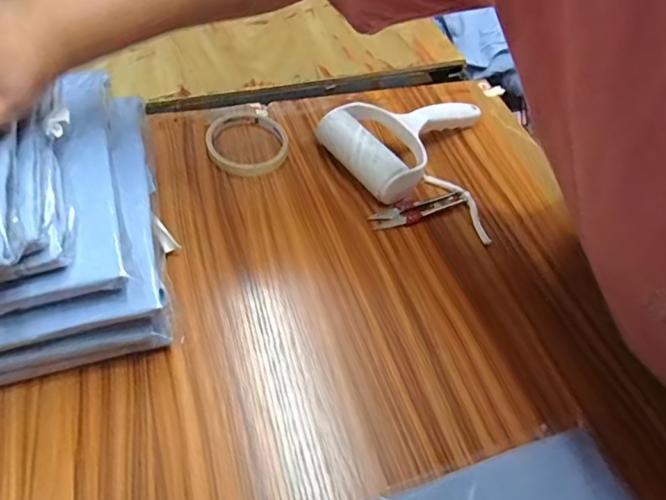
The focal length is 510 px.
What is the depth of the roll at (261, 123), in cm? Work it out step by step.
Opposite edges: (205, 143), (288, 143)
Physical size ≈ 8.7 cm
Size in pixels = 288 - 205 = 83 px
Distance = focal length * physical size / size in pixels = 510 * 8.7 / 83 = 53.5 cm
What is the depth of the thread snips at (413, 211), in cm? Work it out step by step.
Opposite edges: (371, 221), (465, 198)
Physical size ≈ 9.4 cm
Size in pixels = sqrt((465 - 371)^2 + (221 - 198)^2) = 97 px
Distance = focal length * physical size / size in pixels = 510 * 9.4 / 97 = 49.4 cm
